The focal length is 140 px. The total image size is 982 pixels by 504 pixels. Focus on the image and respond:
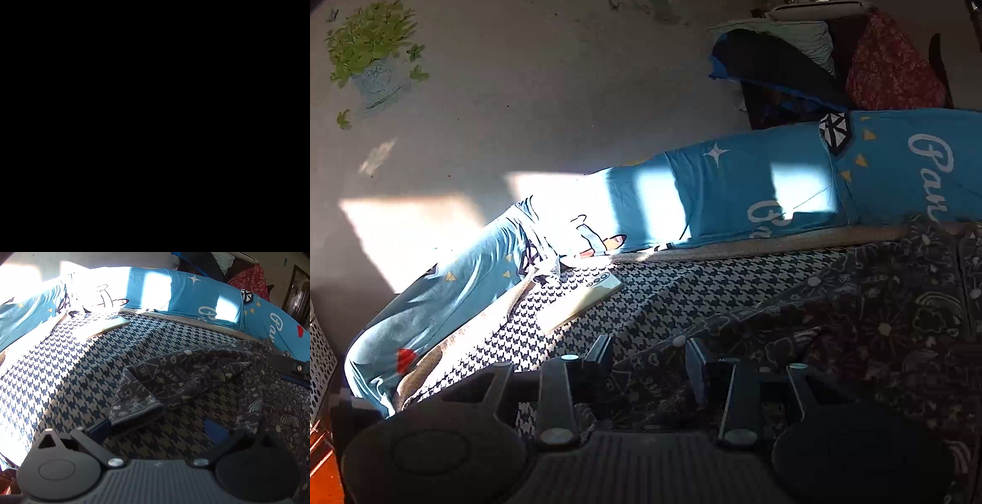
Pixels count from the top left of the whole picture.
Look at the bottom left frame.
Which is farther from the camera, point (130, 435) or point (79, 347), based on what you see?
point (79, 347)

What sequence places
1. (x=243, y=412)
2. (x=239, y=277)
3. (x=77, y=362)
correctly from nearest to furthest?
(x=243, y=412), (x=77, y=362), (x=239, y=277)

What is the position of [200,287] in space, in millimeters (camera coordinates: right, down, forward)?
(144, -335, 396)

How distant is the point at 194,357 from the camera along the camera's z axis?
29.0cm

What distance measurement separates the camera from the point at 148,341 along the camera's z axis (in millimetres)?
342

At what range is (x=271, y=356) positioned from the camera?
361 mm

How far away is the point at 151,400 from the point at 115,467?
0.136 metres

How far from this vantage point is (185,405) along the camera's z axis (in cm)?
23.9

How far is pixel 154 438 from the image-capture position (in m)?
0.195

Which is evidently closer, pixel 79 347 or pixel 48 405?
pixel 48 405

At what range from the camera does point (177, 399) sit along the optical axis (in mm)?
234

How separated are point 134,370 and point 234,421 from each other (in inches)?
7.89

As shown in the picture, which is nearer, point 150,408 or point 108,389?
point 150,408

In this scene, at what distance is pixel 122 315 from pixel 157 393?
1.088 ft

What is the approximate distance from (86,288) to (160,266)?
977 mm

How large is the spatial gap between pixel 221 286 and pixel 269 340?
255 mm

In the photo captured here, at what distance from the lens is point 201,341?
37.8cm

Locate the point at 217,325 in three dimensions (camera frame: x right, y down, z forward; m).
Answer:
(0.208, -0.213, 0.444)

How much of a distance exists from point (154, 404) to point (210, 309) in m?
0.423

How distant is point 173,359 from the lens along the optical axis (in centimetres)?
28.0

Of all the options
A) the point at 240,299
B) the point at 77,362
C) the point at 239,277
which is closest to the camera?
the point at 77,362

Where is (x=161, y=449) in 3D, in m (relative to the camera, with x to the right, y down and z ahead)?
(0.004, 0.087, 0.186)

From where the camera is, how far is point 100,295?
17.37 inches
